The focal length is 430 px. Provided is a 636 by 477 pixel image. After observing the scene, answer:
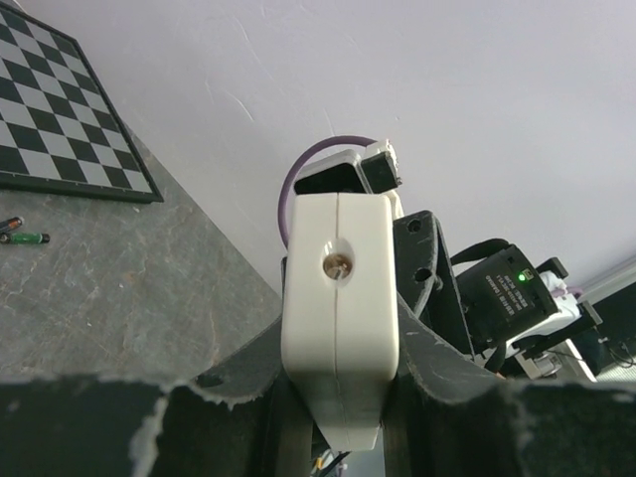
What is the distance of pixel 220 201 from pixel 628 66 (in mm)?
726

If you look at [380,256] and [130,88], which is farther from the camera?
[130,88]

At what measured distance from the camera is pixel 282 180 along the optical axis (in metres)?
0.784

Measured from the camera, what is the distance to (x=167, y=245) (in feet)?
2.084

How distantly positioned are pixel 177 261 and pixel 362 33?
45.5cm

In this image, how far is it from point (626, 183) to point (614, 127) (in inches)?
4.26

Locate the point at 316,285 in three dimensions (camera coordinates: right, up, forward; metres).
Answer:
(0.000, -0.008, 0.074)

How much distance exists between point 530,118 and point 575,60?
0.110 m

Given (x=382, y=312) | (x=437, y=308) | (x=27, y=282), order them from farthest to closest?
(x=27, y=282)
(x=437, y=308)
(x=382, y=312)

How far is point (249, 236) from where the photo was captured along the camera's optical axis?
2.686 feet

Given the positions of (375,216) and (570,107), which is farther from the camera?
(570,107)

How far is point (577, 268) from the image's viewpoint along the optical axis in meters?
0.799

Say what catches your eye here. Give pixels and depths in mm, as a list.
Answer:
- chessboard (14, 109): 512 mm

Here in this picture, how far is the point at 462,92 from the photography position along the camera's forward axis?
697mm

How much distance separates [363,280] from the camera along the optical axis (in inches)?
2.87

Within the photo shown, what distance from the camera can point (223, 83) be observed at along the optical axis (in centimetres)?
73.4

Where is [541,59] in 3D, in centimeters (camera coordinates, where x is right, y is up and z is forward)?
(35.9, 28.9, 66.1)

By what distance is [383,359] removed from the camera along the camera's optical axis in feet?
0.232
